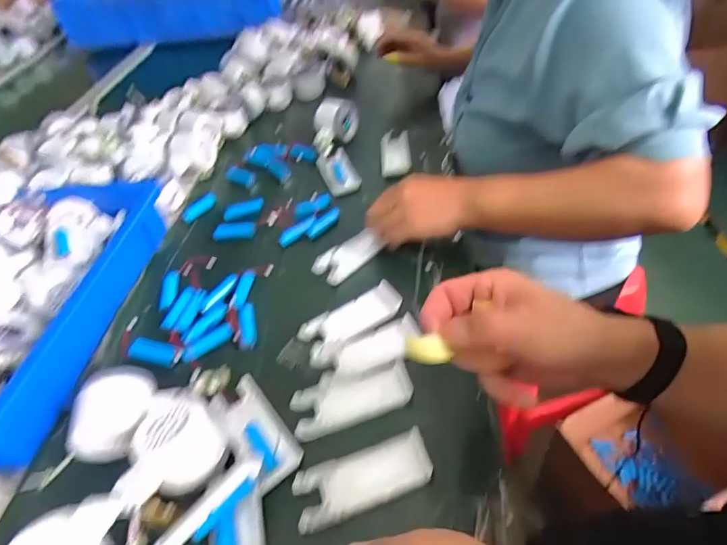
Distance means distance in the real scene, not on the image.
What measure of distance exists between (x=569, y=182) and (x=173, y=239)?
50.4 cm

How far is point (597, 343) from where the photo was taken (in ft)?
0.888

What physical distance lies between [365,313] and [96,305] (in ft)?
0.974

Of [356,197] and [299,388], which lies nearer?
[299,388]

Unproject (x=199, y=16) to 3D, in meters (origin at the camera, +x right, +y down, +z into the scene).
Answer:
(-0.473, -0.745, 1.328)

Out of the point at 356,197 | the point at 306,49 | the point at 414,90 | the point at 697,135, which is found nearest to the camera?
the point at 697,135

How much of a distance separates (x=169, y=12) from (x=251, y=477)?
4.672ft

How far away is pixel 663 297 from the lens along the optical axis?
147.5 centimetres

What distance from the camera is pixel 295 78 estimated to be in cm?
92.7

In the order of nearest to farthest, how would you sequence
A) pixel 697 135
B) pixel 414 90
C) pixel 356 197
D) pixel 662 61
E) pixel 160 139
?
1. pixel 697 135
2. pixel 662 61
3. pixel 356 197
4. pixel 160 139
5. pixel 414 90

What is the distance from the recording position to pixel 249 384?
432mm

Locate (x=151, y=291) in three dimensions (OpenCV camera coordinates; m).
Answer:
(-0.264, 0.024, 0.579)

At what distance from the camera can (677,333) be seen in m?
0.302

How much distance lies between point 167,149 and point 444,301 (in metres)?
0.621

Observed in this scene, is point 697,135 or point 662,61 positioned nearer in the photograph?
point 697,135

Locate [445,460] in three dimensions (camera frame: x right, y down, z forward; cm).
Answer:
(8.9, 20.2, 46.7)

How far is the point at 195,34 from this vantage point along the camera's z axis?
1359 millimetres

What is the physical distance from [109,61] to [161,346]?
4.577ft

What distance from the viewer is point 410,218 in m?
0.485

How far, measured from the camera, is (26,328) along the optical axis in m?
0.479

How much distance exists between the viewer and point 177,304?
0.523m

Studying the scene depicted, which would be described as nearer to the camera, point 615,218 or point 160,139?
point 615,218

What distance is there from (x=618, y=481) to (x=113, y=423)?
1090 millimetres
